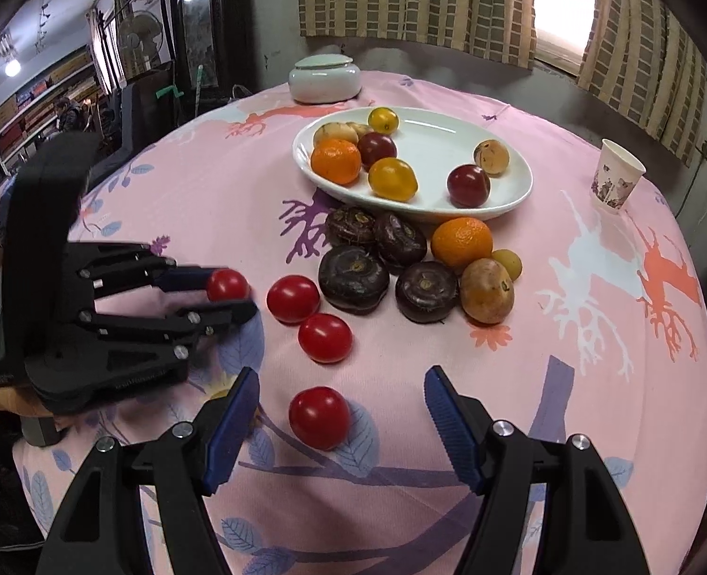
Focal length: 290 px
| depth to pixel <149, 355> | 10.5 centimeters |
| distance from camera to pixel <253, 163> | 31.4 centimeters |
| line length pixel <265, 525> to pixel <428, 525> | 8.4 centimeters |
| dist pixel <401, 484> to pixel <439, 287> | 11.9 centimeters |
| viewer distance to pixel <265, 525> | 10.7 centimeters |
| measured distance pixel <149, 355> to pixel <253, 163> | 27.9 centimeters |
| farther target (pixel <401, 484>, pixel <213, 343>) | Pixel <213, 343> |
